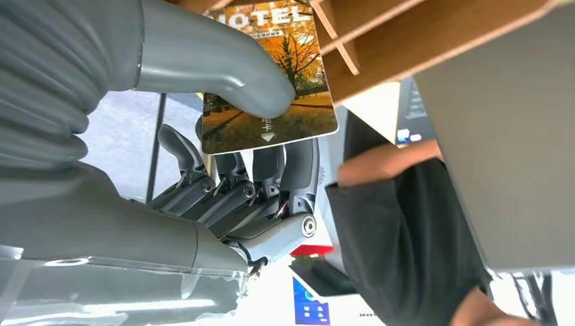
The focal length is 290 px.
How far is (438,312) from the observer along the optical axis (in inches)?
22.05

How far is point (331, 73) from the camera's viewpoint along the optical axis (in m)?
0.188

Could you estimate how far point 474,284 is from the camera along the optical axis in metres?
0.577
